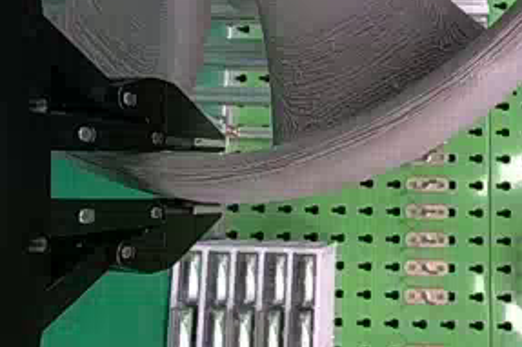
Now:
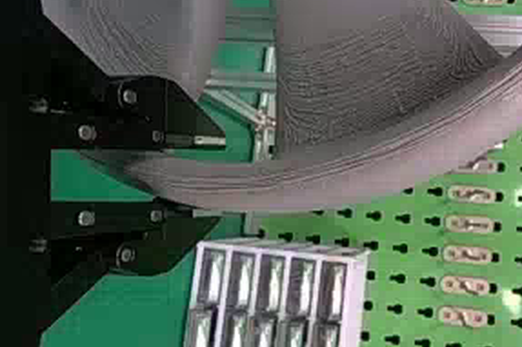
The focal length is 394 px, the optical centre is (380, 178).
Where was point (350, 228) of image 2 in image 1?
[317, 223]
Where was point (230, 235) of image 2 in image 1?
[204, 238]
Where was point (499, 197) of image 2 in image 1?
[452, 185]
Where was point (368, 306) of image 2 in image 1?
[339, 294]
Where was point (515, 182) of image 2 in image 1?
[465, 171]
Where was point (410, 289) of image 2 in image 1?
[376, 275]
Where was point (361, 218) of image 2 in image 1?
[327, 214]
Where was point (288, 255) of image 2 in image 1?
[260, 250]
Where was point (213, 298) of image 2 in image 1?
[193, 296]
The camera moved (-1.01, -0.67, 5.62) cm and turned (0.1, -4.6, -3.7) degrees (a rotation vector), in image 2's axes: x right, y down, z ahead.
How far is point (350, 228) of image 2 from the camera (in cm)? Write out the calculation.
Same point in image 1: (317, 223)
Lens distortion: small
With the camera's turn undone = (317, 223) rotated by (-0.1, 4.6, 3.7) degrees = (346, 220)
Disparity in y = 220 − 228 = -8 px, too small to triangulate
Depth ≈ 66.9 cm
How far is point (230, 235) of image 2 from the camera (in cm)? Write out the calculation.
Same point in image 1: (204, 238)
Lens distortion: small
With the camera's turn undone = (204, 238) rotated by (-0.1, 4.6, 3.7) degrees = (237, 227)
Disparity in y = 227 − 235 = -8 px, too small to triangulate
Depth ≈ 64.1 cm
